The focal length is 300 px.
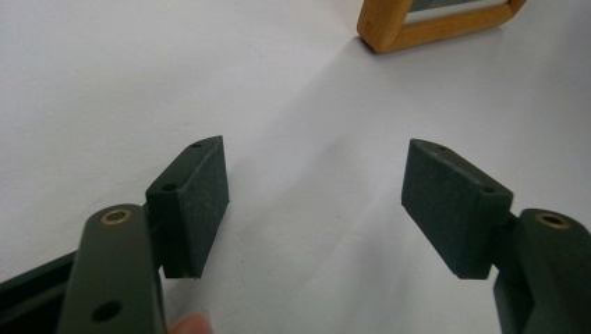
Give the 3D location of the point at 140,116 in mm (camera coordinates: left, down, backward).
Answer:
(61, -20, -118)

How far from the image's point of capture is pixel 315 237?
4.43 inches

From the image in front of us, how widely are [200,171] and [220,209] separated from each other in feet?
0.07

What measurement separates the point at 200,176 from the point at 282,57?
0.310 ft

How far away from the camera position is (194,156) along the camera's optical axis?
8.2 centimetres

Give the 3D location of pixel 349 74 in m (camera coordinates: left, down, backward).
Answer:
(-0.027, -0.048, -0.155)

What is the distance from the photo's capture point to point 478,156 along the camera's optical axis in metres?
0.15

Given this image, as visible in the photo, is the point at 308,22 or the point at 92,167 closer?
the point at 92,167

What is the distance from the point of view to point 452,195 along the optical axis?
77 mm

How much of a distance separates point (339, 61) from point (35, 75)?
13.1cm

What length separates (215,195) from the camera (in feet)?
0.29

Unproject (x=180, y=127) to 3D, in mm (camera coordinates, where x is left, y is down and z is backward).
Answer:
(46, -16, -120)

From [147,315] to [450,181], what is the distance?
0.07m

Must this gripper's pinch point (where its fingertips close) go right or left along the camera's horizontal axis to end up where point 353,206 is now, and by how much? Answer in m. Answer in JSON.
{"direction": "right", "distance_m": 0.018}

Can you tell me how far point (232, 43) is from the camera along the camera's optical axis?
0.477 feet

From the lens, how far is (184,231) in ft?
0.22

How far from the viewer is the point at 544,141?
166 millimetres

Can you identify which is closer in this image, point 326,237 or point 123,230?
point 123,230

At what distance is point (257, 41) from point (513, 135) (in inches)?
5.72

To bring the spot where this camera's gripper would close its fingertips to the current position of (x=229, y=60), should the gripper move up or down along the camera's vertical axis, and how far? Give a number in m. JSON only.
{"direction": "up", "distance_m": 0.045}

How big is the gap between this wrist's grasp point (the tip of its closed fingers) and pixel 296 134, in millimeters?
26

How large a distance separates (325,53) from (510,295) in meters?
0.13

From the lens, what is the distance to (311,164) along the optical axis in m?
0.13

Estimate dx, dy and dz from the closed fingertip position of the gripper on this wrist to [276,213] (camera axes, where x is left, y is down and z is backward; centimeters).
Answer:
(1.2, 2.2, -0.6)

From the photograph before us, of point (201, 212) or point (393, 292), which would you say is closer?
point (201, 212)

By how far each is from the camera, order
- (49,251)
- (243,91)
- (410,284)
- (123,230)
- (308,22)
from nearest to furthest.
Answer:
(123,230), (49,251), (410,284), (243,91), (308,22)

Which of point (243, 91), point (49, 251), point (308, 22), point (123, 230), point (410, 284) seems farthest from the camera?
point (308, 22)
